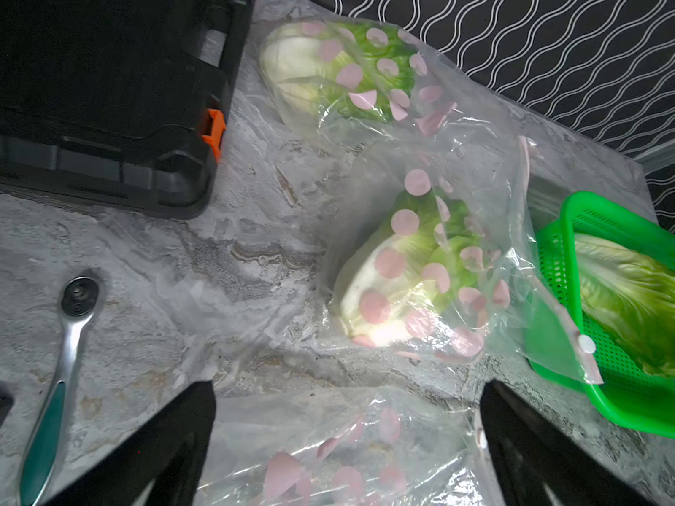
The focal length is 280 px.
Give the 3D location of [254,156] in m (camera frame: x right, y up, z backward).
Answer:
(-0.095, 0.106, -0.329)

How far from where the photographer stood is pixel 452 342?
23.6 cm

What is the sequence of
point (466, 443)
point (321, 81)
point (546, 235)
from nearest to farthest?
1. point (321, 81)
2. point (466, 443)
3. point (546, 235)

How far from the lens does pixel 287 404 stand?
27.9cm

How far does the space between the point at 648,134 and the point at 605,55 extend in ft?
0.95

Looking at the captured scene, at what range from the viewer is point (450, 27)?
45.9 centimetres

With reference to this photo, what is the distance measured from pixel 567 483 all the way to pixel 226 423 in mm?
264

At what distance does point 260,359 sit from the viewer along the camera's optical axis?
0.28m

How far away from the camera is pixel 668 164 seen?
64.6 centimetres

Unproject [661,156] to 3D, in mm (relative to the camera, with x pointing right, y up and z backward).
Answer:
(799, 222, -648)

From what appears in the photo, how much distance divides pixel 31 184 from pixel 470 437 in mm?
469

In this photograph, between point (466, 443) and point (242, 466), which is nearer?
point (242, 466)

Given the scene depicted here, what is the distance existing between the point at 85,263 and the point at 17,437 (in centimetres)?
12.2

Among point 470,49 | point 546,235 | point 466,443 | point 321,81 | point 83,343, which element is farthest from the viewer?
point 470,49

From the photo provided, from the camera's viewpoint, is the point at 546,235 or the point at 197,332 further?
the point at 546,235

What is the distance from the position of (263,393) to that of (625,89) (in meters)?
0.81

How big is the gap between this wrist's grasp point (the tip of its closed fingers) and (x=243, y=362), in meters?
0.21

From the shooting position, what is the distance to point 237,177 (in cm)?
31.6

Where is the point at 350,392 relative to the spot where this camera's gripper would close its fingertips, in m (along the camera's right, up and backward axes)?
(0.009, -0.089, -0.203)

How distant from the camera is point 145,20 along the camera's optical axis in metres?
0.24

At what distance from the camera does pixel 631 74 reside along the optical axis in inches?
19.45

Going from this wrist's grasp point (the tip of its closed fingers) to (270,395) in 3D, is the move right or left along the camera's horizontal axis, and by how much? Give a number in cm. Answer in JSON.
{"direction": "left", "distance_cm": 6.7}

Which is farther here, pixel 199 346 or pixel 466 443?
pixel 466 443

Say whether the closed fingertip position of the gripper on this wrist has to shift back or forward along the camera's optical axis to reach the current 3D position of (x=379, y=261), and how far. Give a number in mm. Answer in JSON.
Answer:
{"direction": "forward", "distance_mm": 157}

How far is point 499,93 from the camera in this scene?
22.08 inches

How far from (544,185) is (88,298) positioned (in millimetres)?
654

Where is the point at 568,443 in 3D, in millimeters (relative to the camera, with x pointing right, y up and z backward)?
(54, -42, -66)
